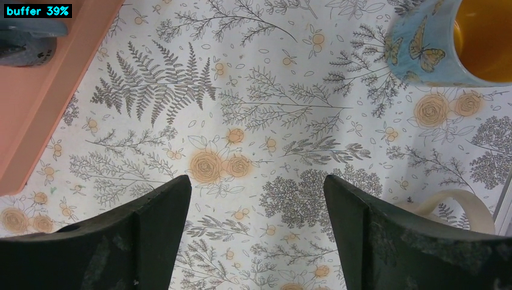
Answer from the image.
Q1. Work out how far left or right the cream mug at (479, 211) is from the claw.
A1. Right by 18.1 cm

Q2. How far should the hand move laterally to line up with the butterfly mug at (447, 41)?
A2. Right by 13.6 cm

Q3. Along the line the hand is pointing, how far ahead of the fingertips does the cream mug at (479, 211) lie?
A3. 1.4 cm

